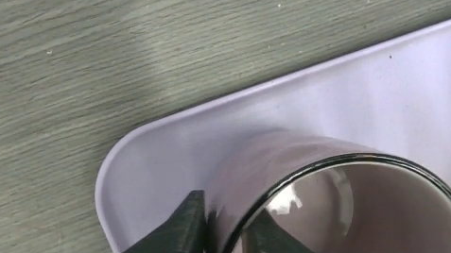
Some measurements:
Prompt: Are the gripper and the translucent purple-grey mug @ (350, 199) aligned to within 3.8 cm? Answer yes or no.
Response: no

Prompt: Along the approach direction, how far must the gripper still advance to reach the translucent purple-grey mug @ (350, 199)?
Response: approximately 2.3 cm

